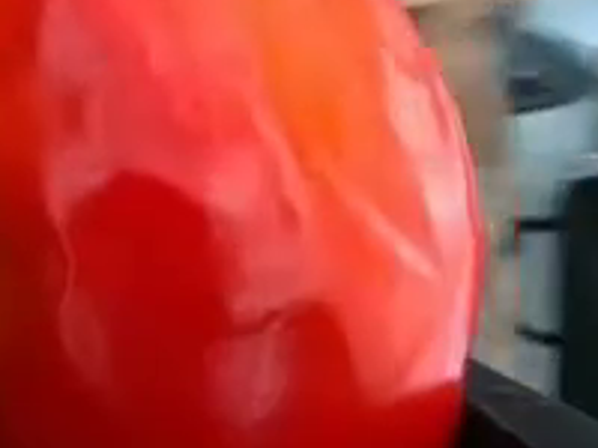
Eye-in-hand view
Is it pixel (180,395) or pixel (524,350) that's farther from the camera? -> Pixel (524,350) is further.
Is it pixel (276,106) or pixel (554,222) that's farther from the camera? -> Pixel (554,222) is further.
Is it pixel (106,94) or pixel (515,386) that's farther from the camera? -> Pixel (515,386) is further.
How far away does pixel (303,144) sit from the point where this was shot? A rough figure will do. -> Approximately 8 centimeters.
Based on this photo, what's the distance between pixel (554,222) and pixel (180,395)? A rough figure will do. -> Best guess: 249 centimeters.
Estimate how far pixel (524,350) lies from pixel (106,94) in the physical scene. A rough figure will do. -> I get 234 centimeters.
